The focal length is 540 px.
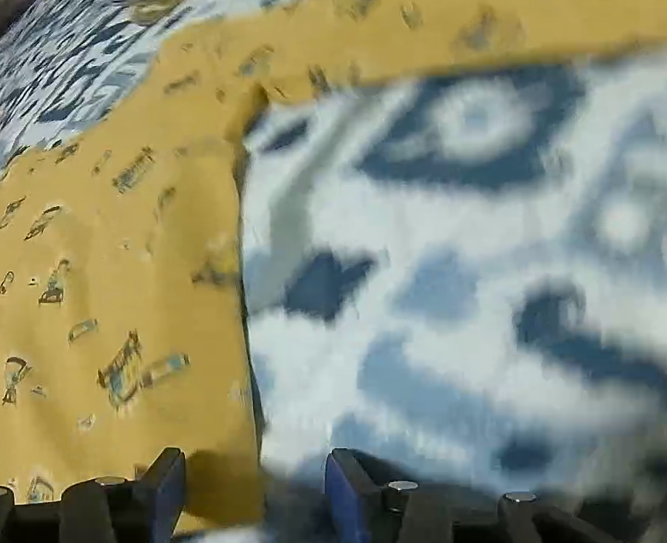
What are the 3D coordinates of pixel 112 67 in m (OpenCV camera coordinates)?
(-0.187, -0.185, 0.427)

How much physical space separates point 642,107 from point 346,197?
0.380 ft

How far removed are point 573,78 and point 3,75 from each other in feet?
2.979

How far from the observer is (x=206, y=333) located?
197 mm

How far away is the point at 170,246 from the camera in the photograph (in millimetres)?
234

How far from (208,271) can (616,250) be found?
0.494 feet

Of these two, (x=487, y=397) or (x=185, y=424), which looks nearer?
(x=487, y=397)

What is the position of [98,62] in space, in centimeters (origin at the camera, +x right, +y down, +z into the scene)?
(-21.2, -20.3, 45.0)

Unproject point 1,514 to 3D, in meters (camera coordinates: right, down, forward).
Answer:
(-0.053, 0.038, 0.069)

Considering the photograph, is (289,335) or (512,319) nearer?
(512,319)

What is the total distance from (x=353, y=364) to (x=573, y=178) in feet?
0.306

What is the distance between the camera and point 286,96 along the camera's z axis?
256 mm

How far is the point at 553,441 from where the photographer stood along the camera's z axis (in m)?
0.127

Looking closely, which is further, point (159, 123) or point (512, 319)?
point (159, 123)

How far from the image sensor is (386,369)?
0.160 meters

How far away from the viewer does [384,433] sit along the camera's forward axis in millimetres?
150

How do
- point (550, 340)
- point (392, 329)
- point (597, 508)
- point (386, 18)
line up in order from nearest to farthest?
1. point (597, 508)
2. point (550, 340)
3. point (392, 329)
4. point (386, 18)

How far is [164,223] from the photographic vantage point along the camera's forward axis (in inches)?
9.70

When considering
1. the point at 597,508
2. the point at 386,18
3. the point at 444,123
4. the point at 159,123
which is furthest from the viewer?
the point at 159,123

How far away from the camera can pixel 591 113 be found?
170 mm

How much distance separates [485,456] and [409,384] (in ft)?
0.104

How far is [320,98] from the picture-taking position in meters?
0.246

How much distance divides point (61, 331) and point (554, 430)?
0.228 metres
